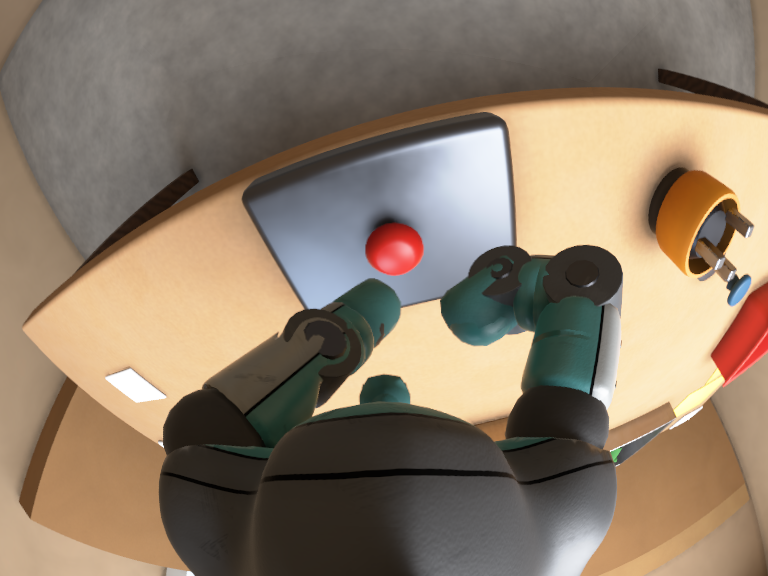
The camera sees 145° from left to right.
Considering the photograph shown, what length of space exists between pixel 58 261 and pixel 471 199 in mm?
1855

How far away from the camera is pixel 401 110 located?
2.675 ft

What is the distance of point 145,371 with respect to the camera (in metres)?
0.338

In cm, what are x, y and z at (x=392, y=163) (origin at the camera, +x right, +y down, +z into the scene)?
(0.4, -6.5, 14.9)

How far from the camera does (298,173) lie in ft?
0.502

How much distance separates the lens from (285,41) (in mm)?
648

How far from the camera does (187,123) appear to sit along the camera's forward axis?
2.533 feet

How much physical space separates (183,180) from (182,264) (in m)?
0.857

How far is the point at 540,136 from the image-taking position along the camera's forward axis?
0.165 m

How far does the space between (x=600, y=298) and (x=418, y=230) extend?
126 millimetres

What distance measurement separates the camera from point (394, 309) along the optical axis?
0.360ft

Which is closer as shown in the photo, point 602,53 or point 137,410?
point 137,410

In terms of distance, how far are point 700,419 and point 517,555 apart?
2.802 metres

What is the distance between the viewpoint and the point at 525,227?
21.2 centimetres

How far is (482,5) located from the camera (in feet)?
1.905

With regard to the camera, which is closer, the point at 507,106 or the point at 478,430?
the point at 478,430

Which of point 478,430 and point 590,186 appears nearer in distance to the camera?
point 478,430

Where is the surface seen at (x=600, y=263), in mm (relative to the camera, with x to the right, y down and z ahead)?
(57, -6, 66)

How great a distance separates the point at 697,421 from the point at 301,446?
2802 mm

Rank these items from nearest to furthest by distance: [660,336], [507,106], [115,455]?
[507,106] < [660,336] < [115,455]

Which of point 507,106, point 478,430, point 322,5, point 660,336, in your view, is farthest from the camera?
point 322,5

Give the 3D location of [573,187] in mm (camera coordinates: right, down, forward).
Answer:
(142, -75, 188)

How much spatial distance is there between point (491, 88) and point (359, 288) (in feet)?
3.146
